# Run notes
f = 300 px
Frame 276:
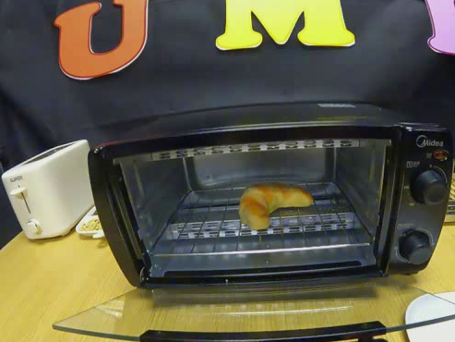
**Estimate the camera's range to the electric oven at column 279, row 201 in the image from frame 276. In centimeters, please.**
35.6 cm

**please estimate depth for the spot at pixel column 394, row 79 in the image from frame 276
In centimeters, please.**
64.6 cm

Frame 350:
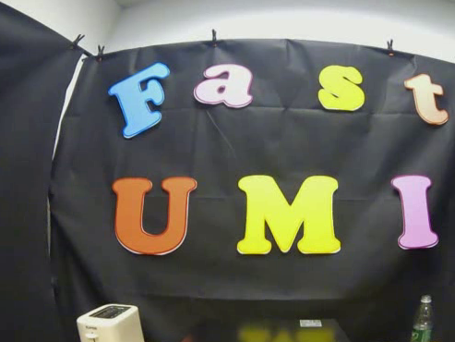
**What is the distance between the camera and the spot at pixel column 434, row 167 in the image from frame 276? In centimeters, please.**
21.6 cm

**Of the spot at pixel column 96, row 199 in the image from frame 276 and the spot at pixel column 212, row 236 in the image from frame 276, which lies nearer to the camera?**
the spot at pixel column 96, row 199 in the image from frame 276

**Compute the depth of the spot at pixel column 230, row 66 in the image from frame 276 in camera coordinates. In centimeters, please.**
68.2 cm

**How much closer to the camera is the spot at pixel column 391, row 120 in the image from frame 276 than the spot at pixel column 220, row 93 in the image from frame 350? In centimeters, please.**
88.2 cm

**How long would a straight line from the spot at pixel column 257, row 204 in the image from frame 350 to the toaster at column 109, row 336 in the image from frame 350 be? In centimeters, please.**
64.2 cm

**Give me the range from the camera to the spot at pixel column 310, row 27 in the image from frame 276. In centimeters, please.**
64.1 cm

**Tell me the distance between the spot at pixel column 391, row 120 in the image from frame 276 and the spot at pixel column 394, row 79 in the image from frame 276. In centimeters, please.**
53.6 cm

